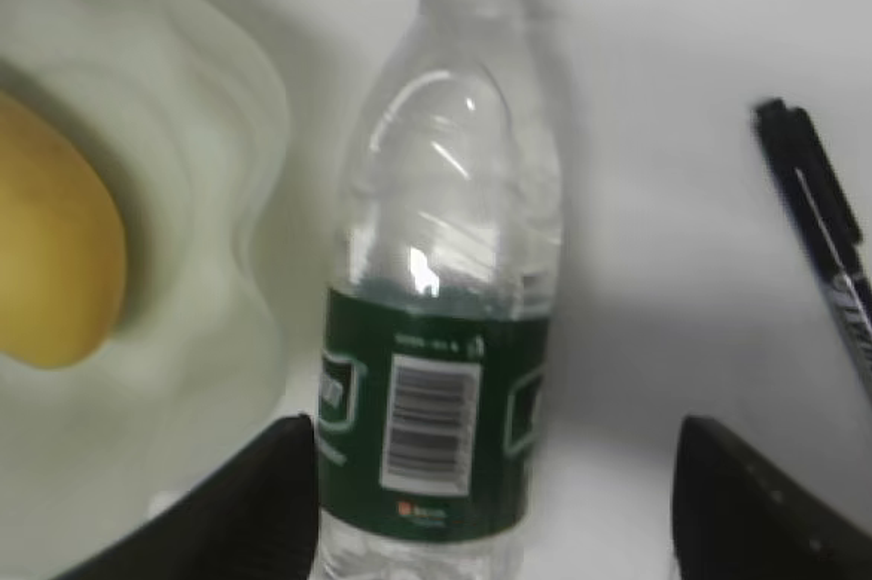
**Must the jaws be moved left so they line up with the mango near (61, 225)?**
yes

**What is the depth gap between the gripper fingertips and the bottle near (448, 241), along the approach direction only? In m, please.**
The bottle near (448, 241): 0.071 meters.

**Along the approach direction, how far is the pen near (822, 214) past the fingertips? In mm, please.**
About 87 millimeters, forward only.

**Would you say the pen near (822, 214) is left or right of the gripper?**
Confirmed: right.

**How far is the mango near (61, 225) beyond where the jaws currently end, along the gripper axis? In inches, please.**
Around 4.2 inches to go.

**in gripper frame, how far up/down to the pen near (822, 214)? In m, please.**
Go 0.021 meters up.

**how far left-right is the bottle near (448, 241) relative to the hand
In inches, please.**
0.4 inches to the left.

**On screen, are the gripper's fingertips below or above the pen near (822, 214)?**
In the picture, the gripper's fingertips are below the pen near (822, 214).

